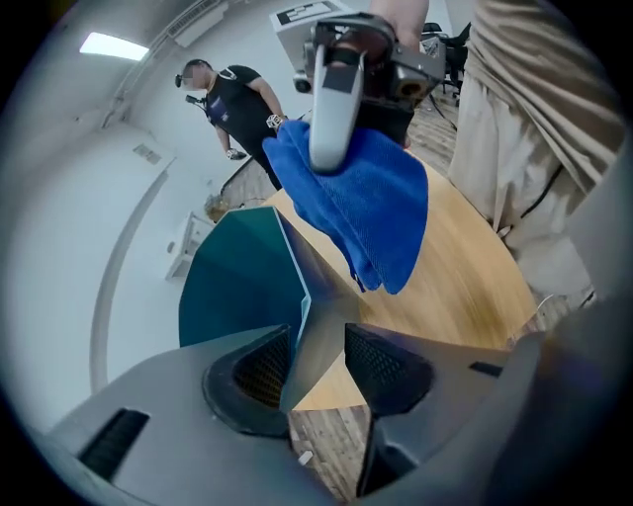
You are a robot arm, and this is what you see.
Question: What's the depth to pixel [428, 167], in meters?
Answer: 0.38 m from the camera.

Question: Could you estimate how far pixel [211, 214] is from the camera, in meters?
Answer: I'd estimate 2.70 m.

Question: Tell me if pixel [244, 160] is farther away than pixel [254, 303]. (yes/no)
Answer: yes

